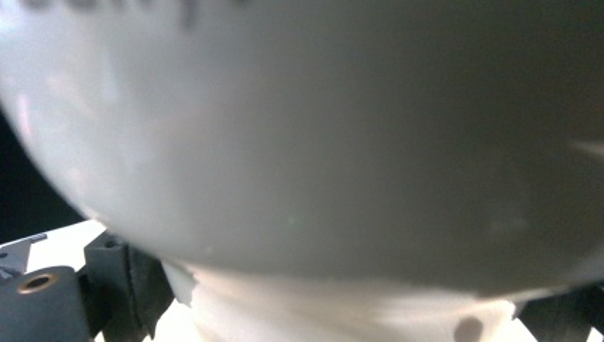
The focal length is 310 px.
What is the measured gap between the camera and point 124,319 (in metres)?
0.065

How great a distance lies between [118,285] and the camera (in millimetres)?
64

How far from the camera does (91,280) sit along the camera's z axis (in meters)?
0.063
